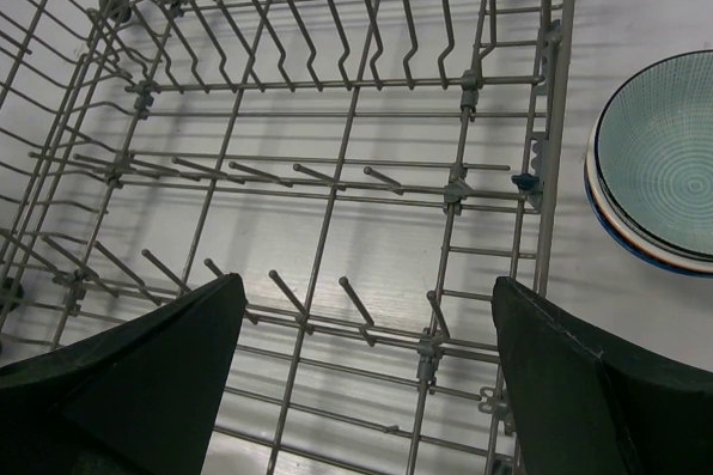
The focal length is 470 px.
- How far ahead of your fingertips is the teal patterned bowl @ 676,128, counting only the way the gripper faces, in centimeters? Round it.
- About 13 cm along the axis.
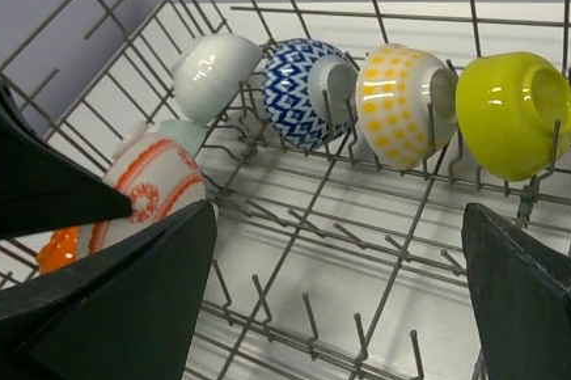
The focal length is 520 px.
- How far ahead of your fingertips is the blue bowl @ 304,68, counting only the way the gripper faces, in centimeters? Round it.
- About 29 cm along the axis.
